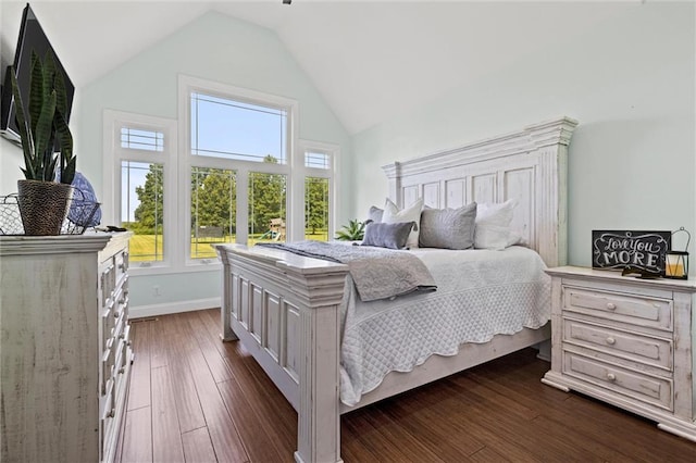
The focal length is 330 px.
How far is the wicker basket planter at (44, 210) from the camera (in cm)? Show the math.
Endpoints: (44, 181), (44, 235)
True size ≈ 17.5 cm
Apparent size = 235 - 181 = 54 px
Distance = focal length × true size / apparent size = 330 × 17.5 / 54 = 106.9 cm
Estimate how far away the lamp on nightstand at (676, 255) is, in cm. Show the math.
Endpoints: (681, 226), (677, 279)
True size ≈ 29.0 cm
Apparent size = √((681 - 677)² + (279 - 226)²) = 53 px
Distance = focal length × true size / apparent size = 330 × 29.0 / 53 = 180.6 cm
